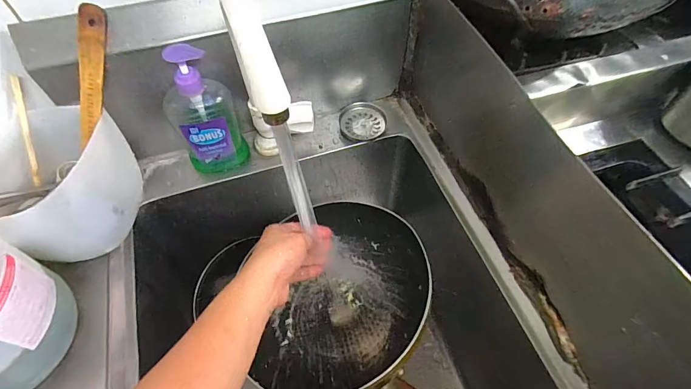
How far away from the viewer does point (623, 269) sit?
29.8 centimetres

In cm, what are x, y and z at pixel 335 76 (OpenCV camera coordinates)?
(-1.6, -18.9, 59.4)

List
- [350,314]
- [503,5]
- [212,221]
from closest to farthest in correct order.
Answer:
1. [503,5]
2. [350,314]
3. [212,221]

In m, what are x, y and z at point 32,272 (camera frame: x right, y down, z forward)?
(-0.308, 0.077, 0.364)

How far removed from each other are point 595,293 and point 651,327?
0.171ft

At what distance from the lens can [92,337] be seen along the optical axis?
16.83 inches

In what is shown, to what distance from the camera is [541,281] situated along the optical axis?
0.428 m

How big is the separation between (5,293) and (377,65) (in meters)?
0.531

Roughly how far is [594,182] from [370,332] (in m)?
0.343

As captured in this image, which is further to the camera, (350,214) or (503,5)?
(350,214)

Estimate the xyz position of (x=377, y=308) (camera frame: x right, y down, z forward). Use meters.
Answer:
(0.046, 0.165, 0.538)

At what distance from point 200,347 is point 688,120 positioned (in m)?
0.795

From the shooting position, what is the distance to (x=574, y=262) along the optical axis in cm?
35.6

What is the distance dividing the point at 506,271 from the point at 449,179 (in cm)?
15.2

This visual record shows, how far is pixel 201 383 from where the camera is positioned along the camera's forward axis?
27.7cm

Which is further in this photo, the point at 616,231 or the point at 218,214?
the point at 218,214

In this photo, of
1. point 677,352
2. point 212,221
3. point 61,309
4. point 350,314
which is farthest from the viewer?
point 212,221

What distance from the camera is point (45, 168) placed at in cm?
47.7

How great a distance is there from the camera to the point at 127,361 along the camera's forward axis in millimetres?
416

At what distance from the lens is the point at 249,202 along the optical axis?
26.55 inches

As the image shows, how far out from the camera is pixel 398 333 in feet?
1.646

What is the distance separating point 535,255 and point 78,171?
51.3 cm

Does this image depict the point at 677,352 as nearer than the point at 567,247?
Yes
